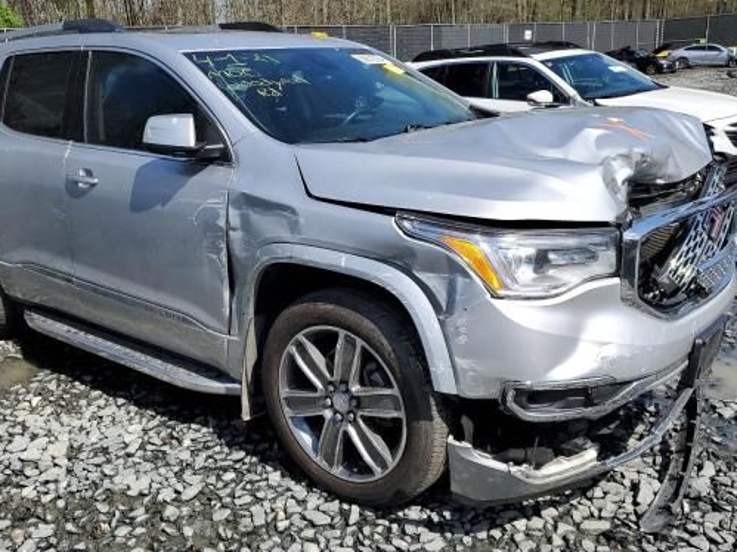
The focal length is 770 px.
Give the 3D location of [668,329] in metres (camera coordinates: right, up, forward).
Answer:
(1.03, -0.18, 2.69)

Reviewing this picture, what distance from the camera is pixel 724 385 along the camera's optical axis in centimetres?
409

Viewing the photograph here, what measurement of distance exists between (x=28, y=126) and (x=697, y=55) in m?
39.5

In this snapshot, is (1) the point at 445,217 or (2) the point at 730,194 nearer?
(1) the point at 445,217

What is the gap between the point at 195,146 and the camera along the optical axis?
309 cm

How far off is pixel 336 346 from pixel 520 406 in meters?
0.77

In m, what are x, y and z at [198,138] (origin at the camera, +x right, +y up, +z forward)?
(-0.73, 0.59, 3.27)

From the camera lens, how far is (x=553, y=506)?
3.09 meters

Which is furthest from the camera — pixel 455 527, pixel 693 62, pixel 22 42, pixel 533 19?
pixel 533 19

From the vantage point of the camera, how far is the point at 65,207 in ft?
12.5

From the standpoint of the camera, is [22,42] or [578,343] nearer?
[578,343]

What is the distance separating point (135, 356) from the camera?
3.67 m

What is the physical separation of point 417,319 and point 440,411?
1.16 ft

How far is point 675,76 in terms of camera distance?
34904 millimetres

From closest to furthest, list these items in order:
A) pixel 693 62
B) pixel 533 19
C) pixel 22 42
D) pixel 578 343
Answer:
pixel 578 343, pixel 22 42, pixel 693 62, pixel 533 19

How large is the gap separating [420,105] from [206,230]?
4.43 ft

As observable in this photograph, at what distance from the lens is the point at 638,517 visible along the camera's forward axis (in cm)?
300

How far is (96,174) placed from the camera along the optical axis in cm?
364

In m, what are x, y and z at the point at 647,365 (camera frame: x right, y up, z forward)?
(0.93, -0.30, 2.63)

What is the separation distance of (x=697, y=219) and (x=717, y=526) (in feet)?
3.76

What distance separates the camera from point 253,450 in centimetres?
354

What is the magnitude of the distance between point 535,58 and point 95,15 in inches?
516

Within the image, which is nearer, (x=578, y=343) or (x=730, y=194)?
(x=578, y=343)
